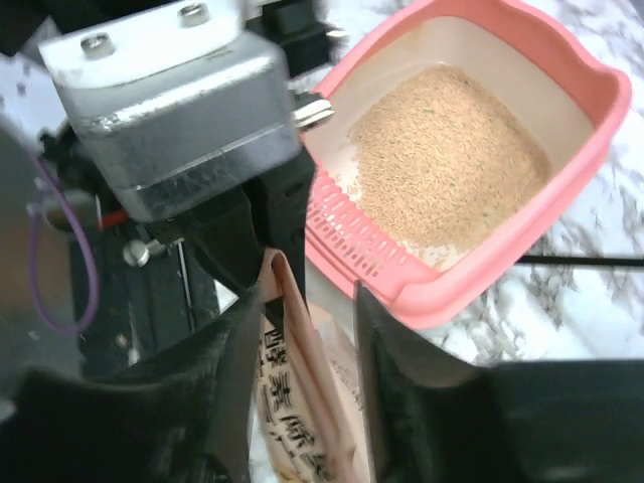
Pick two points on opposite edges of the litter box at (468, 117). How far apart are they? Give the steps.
True span: about 34.8 cm
Edge pixels: (328, 278), (553, 20)
Span in pixels = sqrt((553 - 328)^2 + (278 - 20)^2) = 342 px
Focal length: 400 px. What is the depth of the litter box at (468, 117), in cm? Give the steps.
Depth = focal length * true span / span in pixels = 400 * 34.8 / 342 = 40.7 cm
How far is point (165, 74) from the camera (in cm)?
7.3
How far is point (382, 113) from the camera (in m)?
0.528
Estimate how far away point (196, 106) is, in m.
0.074
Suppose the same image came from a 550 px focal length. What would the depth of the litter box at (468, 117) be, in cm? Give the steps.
Depth = focal length * true span / span in pixels = 550 * 34.8 / 342 = 56.0 cm
